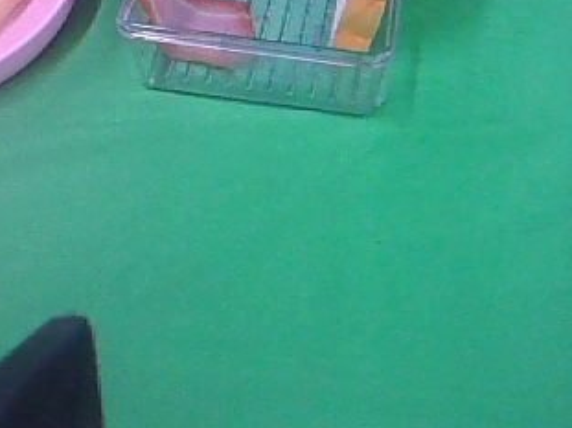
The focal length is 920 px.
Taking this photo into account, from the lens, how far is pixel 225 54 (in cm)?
44.3

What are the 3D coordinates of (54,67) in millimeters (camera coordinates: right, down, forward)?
(-119, -76, 476)

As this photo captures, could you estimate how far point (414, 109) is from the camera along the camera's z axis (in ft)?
1.524

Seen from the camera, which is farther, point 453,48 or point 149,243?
point 453,48

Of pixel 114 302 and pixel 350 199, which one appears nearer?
pixel 114 302

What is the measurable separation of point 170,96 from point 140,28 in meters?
0.041

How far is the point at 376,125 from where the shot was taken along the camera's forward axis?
45.8 centimetres

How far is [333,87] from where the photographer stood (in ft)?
1.485

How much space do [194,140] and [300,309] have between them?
0.106 meters

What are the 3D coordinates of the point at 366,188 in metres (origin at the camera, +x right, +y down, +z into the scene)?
(0.038, -0.012, 0.436)

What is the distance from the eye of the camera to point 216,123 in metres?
0.457

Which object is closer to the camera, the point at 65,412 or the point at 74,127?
the point at 65,412

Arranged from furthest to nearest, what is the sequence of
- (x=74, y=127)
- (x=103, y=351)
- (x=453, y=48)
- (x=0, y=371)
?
(x=453, y=48) → (x=74, y=127) → (x=103, y=351) → (x=0, y=371)

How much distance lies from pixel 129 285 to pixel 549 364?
0.180 metres

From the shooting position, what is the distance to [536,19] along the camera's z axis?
50.4cm

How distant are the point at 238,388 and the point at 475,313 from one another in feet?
0.347

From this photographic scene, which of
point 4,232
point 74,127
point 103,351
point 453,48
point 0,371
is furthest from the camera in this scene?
point 453,48

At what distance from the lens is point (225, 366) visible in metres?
0.384

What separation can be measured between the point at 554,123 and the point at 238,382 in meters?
0.209

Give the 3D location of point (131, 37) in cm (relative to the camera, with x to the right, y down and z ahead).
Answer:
(-7.4, -8.5, 44.2)

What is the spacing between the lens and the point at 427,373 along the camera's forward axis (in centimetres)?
38.2

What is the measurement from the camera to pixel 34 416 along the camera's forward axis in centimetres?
9.9

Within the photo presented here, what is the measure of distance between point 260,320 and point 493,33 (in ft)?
0.709
